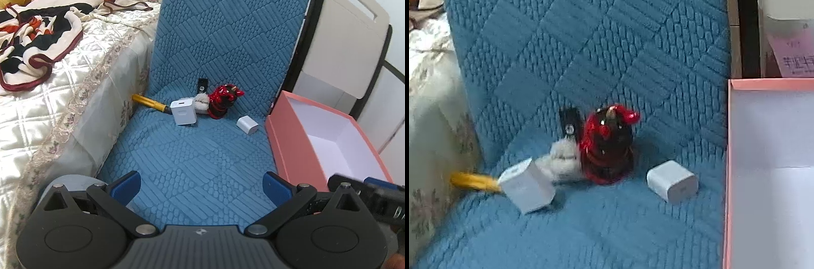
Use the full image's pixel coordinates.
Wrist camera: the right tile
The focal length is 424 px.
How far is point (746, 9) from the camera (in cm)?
41.1
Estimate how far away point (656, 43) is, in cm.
46.5
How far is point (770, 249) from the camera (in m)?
0.397
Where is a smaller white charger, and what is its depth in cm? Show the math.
Position in the image: (672, 182)
Opposite edges: (654, 168), (691, 196)
Size in the image = sqrt((691 - 654)^2 + (196 - 168)^2) = 46 px
True size: about 5.5 cm
Depth = focal length * true size / size in the image = 424 * 5.5 / 46 = 50.7 cm
